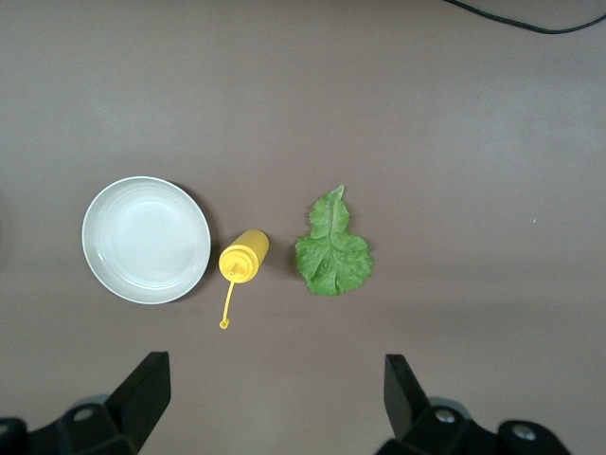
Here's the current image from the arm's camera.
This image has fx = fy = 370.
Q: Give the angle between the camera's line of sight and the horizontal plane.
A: 81°
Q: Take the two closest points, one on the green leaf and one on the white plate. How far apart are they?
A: 5.3 inches
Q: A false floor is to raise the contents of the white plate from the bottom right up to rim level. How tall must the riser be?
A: 0.8 inches
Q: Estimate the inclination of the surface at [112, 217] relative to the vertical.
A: 73°
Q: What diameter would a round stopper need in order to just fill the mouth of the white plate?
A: 7.4 inches
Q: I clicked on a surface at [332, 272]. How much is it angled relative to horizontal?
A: 5°
